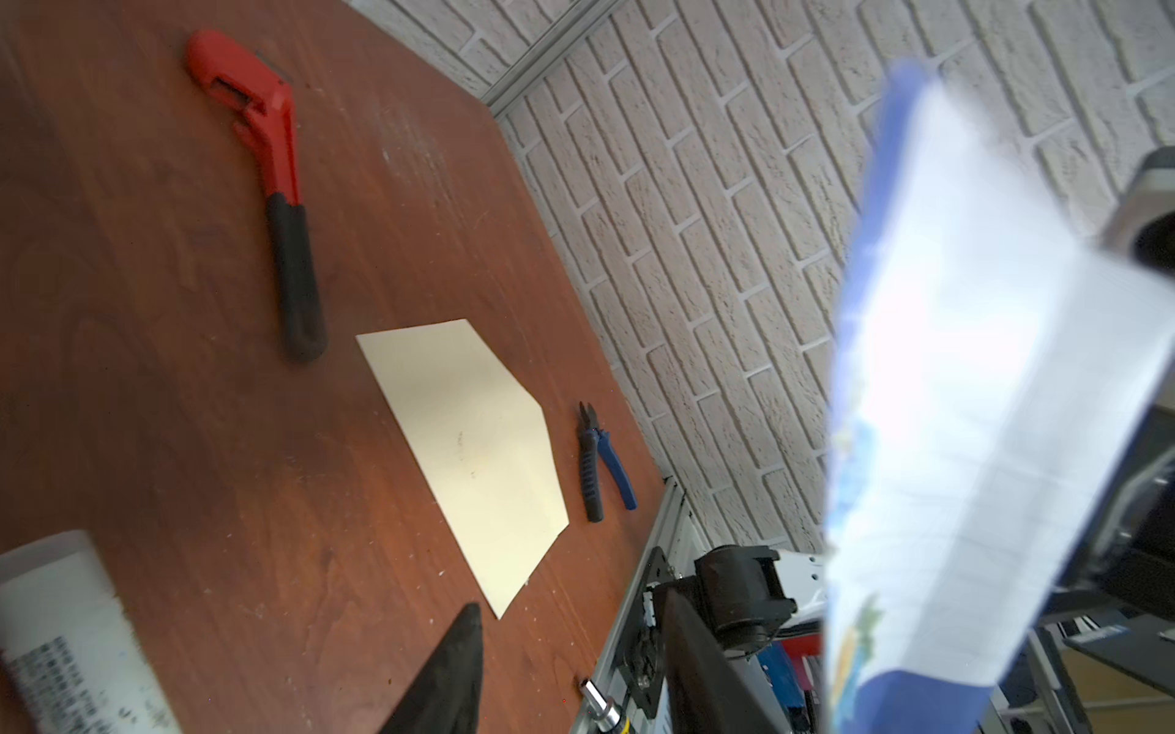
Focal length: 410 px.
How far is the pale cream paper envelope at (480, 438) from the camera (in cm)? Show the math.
Physical size ≈ 22.0 cm
Endpoints: (424, 325), (541, 558)
Size in pixels = sqrt((541 - 424)^2 + (558 - 325)^2) = 261 px
Depth = focal length * physical size / size in pixels = 410 * 22.0 / 261 = 34.6 cm
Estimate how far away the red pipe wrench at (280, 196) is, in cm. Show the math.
Physical size ≈ 19.4 cm
Endpoints: (224, 35), (322, 314)
Size in pixels = sqrt((322 - 224)^2 + (314 - 35)^2) = 296 px
Depth = focal length * physical size / size in pixels = 410 * 19.4 / 296 = 26.9 cm
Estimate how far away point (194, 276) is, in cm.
22.5
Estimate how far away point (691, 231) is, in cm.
69.2
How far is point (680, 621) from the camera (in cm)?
8.0
